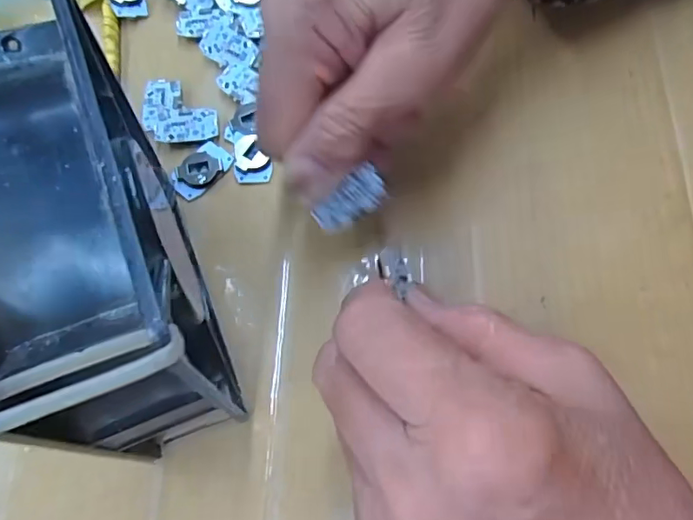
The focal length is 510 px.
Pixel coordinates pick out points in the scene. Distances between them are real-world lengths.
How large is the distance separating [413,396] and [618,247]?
15.3 cm

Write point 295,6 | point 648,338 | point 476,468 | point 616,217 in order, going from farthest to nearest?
point 616,217 → point 648,338 → point 295,6 → point 476,468

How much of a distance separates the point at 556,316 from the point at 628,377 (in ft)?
0.12

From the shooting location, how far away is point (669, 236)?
22.6cm

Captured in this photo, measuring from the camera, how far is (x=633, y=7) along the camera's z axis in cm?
27.6

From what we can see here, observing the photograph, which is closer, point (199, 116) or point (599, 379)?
point (599, 379)

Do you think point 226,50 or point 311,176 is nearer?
point 311,176

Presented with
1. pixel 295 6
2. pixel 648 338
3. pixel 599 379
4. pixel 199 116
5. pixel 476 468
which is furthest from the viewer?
pixel 199 116

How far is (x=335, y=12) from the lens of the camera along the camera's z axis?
0.531ft

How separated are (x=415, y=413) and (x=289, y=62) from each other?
0.12 metres

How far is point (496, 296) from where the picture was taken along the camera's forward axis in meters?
0.23

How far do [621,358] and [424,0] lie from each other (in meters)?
0.16

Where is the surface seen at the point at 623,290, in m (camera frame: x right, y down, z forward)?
(0.122, 0.013, 0.219)

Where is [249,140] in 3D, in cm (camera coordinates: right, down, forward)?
(-4.6, -5.7, 25.0)

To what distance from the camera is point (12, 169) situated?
11.7cm

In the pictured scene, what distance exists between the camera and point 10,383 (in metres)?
0.10

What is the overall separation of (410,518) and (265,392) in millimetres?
109

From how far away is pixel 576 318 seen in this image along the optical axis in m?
0.21

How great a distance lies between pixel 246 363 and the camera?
0.22 meters

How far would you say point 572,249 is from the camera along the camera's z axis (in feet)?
0.75

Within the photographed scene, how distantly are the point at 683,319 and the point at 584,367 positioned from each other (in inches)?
3.99

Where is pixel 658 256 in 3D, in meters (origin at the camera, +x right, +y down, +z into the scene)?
(0.140, -0.002, 0.224)

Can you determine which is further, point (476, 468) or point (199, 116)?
point (199, 116)
